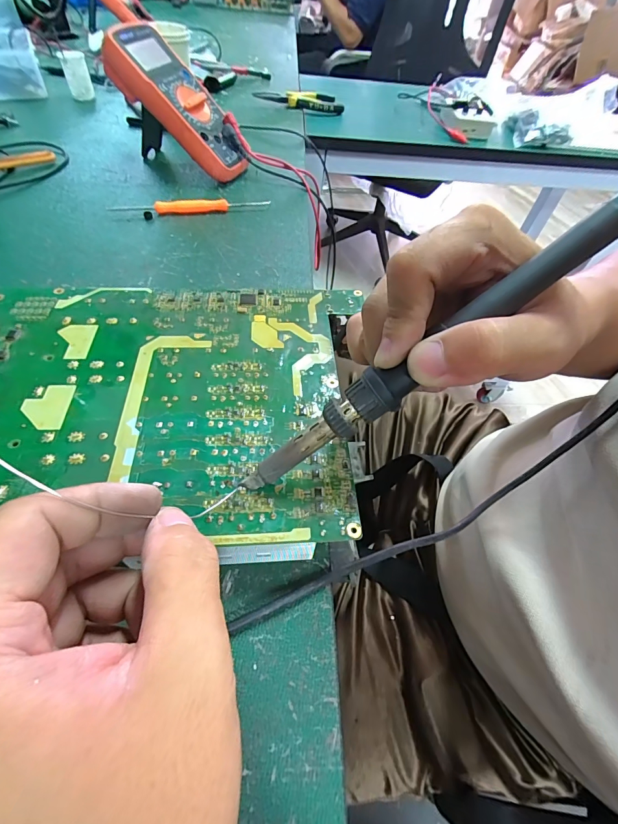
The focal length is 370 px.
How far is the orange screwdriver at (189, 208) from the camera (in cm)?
41.6
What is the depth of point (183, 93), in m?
0.413
